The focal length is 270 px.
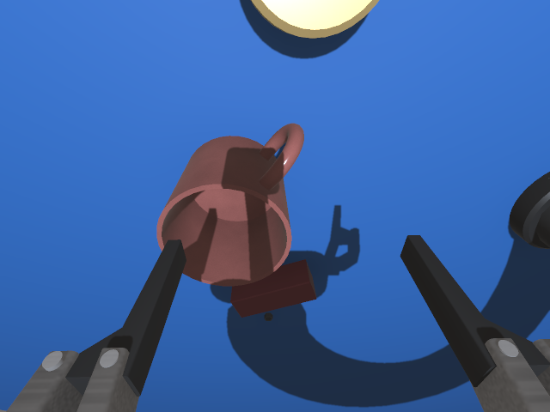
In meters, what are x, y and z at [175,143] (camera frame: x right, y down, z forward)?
(-0.079, -0.049, 0.215)

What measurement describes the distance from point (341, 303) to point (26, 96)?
1.170ft

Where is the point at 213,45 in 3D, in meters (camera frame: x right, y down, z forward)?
(-0.040, -0.106, 0.179)

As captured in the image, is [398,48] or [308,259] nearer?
[398,48]

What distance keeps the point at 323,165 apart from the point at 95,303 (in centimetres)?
30.4

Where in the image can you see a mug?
[233,219]

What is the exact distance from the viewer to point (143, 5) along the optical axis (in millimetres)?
166

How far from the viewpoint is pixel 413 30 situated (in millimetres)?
179

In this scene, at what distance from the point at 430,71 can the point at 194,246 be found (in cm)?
21.4

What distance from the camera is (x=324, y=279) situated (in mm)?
311

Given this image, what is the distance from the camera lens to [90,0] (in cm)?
16.4

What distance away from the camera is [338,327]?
0.366m

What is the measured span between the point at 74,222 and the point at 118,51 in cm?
16.2

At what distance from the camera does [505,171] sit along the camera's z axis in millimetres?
242

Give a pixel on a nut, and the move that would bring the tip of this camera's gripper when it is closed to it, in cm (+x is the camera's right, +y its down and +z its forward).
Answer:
(268,317), offset (-1.7, 12.2, 22.4)

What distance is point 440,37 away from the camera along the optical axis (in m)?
0.182

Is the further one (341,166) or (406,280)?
(406,280)

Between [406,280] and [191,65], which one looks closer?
[191,65]

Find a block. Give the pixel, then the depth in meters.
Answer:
(275, 290), 0.270 meters

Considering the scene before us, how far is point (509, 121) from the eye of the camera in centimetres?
21.7
